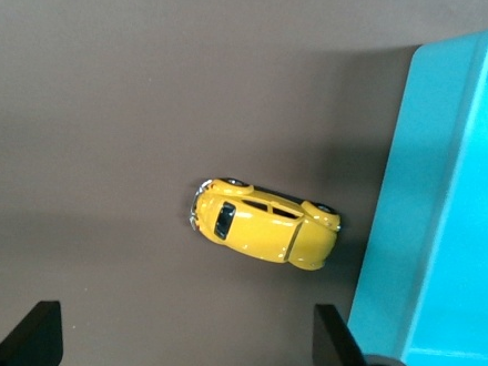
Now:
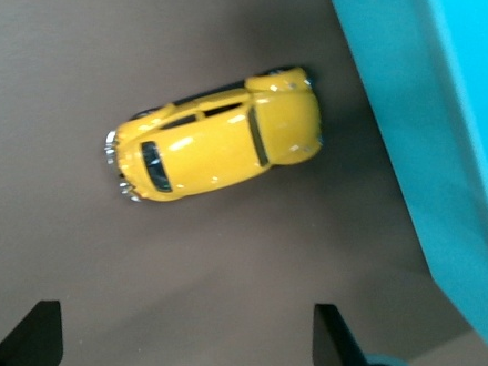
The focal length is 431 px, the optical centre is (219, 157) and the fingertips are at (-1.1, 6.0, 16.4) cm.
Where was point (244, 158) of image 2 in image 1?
[273, 247]
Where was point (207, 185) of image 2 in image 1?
[239, 247]
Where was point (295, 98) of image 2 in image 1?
[325, 232]
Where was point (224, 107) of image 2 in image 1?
[285, 212]
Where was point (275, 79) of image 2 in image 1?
[321, 213]
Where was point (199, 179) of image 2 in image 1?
[238, 240]
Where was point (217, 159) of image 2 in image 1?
[258, 237]
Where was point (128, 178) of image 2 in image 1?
[198, 211]
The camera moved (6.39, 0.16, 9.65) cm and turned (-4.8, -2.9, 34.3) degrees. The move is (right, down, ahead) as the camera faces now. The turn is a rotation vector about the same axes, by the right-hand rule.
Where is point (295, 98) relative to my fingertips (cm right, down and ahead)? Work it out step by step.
Same point in image 1: (325, 232)
Lens distortion: small
With the camera's turn undone = (325, 232) rotated by (4.8, 2.9, -34.3) degrees = (360, 119)
Shift in x = 360 - 295 = 65 px
Pixels from centre = 360 - 219 = 141 px
Depth = (focal length × move right - pixels from centre × move ahead) / shift = (431 × 6.39 - 141 × 9.65) / 65 = (2754.09 - 1360.65) / 65 = 1393.44 / 65 = 21.4 cm
Right of the camera = (x - centre x) × depth / focal length = (295 - 219) × 21.4 / 431 = 3.8 cm
Down from the camera = (y - centre y) × depth / focal length = (98 - 157) × 21.4 / 431 = -2.9 cm
From the fingertips = (right, down, depth) - fingertips = (3.8, -2.9, 21.4) - (-1.1, 6.0, 16.4) = (4.9, -8.9, 5.0) cm
Is that point where the fingertips would close? no
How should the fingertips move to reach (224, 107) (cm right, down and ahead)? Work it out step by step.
Same point in image 1: (285, 212)
Lens distortion: small
With the camera's turn undone = (285, 212) rotated by (4.8, 2.9, -34.3) degrees = (315, 125)
Shift in x = 315 - 224 = 91 px
Pixels from centre = 315 - 219 = 96 px
Depth = (focal length × move right - pixels from centre × move ahead) / shift = (431 × 6.39 - 96 × 9.65) / 91 = (2754.09 - 926.4) / 91 = 1827.69 / 91 = 20.1 cm
Right of the camera = (x - centre x) × depth / focal length = (224 - 219) × 20.1 / 431 = 0.2 cm
Down from the camera = (y - centre y) × depth / focal length = (107 - 157) × 20.1 / 431 = -2.3 cm
From the fingertips = (right, down, depth) - fingertips = (0.2, -2.3, 20.1) - (-1.1, 6.0, 16.4) = (1.3, -8.3, 3.7) cm
Is that point where the fingertips would close? no
